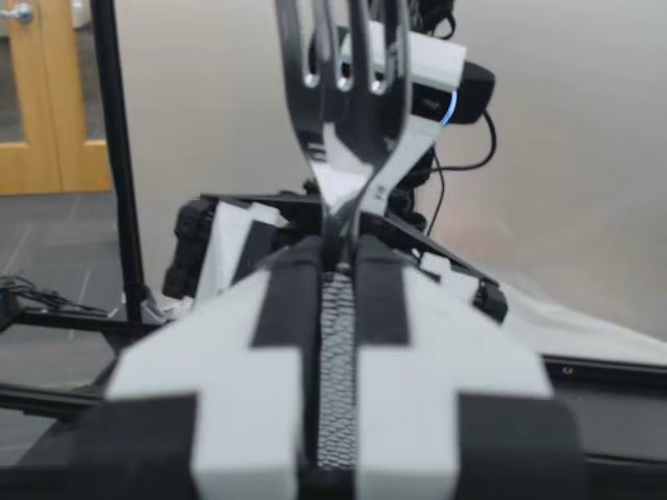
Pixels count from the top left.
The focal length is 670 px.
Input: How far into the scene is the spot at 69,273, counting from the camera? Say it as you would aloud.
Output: two hundred fifty-four centimetres
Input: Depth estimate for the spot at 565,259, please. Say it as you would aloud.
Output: ninety-two centimetres
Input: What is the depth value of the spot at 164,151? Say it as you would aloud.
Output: seventy-nine centimetres
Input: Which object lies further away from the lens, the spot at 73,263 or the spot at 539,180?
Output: the spot at 73,263
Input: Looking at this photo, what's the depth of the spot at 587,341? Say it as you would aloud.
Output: eighty-four centimetres
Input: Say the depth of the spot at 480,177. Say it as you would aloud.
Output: ninety-two centimetres
